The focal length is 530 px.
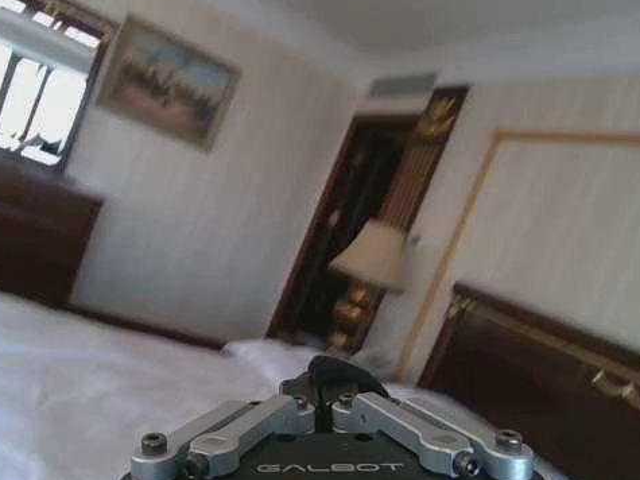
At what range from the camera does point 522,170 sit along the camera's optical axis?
2614 mm

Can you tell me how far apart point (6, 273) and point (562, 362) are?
2.770m

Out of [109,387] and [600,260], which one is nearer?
[109,387]

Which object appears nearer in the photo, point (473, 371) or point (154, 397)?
point (154, 397)

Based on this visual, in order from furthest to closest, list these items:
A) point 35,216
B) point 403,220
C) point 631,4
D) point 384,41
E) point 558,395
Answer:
point 384,41
point 403,220
point 35,216
point 631,4
point 558,395

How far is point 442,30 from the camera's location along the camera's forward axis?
315.6 cm

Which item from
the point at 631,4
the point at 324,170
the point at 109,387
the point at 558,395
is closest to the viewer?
the point at 109,387

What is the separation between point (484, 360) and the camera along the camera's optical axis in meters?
2.373

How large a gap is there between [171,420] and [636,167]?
1.974 metres

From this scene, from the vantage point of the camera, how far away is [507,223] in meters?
2.580

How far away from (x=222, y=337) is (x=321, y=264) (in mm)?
935

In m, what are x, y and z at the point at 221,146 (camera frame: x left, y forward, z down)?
(0.693, 3.716, -0.653)

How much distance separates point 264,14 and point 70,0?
122.5 centimetres

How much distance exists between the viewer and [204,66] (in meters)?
3.539

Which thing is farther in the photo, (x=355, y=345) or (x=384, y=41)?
(x=384, y=41)

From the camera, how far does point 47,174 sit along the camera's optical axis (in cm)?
299.0

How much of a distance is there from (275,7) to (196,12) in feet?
1.739

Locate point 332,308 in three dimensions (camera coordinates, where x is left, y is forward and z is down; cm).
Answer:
(-8.5, 402.3, 51.8)

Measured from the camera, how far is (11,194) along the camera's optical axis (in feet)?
8.987

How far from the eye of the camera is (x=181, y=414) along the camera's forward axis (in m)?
1.263

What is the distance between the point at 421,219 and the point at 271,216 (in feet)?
4.276

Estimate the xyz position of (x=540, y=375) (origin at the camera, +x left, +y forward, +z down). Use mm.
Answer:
(-870, 2131, 538)

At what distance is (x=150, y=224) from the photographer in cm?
358.5
